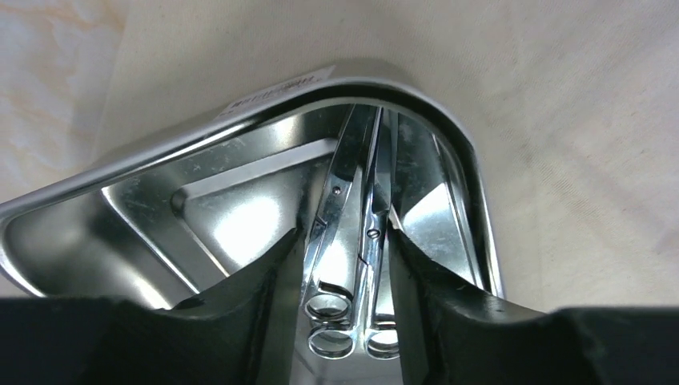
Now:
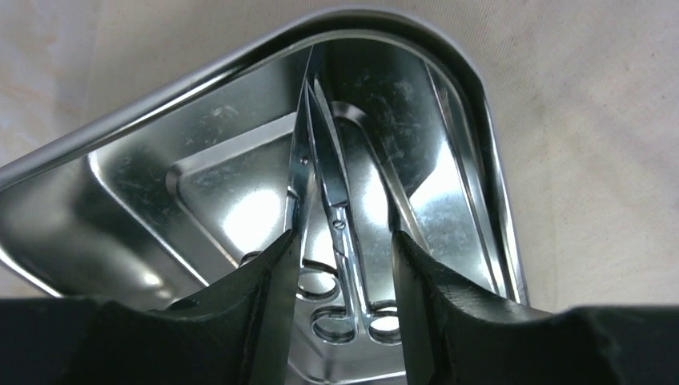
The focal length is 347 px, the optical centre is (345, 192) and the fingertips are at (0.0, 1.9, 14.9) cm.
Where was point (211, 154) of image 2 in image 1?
[218, 180]
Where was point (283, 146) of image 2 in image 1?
[286, 176]
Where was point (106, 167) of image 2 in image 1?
[115, 187]
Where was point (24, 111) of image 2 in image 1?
[40, 134]
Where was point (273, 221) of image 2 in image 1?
[270, 236]
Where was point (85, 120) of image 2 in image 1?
[98, 146]
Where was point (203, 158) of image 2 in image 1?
[210, 183]
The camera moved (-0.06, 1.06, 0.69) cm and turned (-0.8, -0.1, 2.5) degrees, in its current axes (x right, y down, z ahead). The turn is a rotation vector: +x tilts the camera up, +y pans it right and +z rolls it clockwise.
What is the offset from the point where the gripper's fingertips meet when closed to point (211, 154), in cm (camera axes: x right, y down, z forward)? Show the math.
Match in image 1: (218, 180)
Lens distortion: small
With the camera's turn undone = (218, 180) rotated by (0.8, 0.1, -2.5) degrees = (218, 181)
Shift in y = 181 − 154 = 27 px
Pixels from centre = 181 − 192 = -11 px
Depth = (focal length × move down − pixels from centre × move ahead) ÷ shift = (347 × 1.06 − (-11) × 0.69) ÷ 27 = (367.82 − (-7.59)) ÷ 27 = 375.41 ÷ 27 = 13.9 cm
Right of the camera = (x − centre x) × depth ÷ focal length = (211 − 345) × 13.9 ÷ 347 = -5.4 cm
Down from the camera = (y − centre y) × depth ÷ focal length = (154 − 192) × 13.9 ÷ 347 = -1.5 cm
Offset = (right, down, depth) − fingertips = (-5.4, -1.5, 13.9) − (0.0, 1.9, 14.9) = (-5.4, -3.4, -1.0) cm
Between the fingers? no
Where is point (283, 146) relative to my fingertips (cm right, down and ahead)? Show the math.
Match in image 1: (286, 176)
Lens distortion: small
With the camera's turn undone = (286, 176) rotated by (0.8, 0.1, -2.5) degrees = (286, 174)
Shift in y = 174 − 146 = 28 px
Pixels from centre = 174 − 192 = -18 px
Depth = (focal length × move down − pixels from centre × move ahead) ÷ shift = (347 × 1.06 − (-18) × 0.69) ÷ 28 = (367.82 − (-12.42)) ÷ 28 = 380.24 ÷ 28 = 13.6 cm
Right of the camera = (x − centre x) × depth ÷ focal length = (283 − 345) × 13.6 ÷ 347 = -2.4 cm
Down from the camera = (y − centre y) × depth ÷ focal length = (146 − 192) × 13.6 ÷ 347 = -1.8 cm
Offset = (right, down, depth) − fingertips = (-2.4, -1.8, 13.6) − (0.0, 1.9, 14.9) = (-2.4, -3.7, -1.3) cm
Between the fingers? no
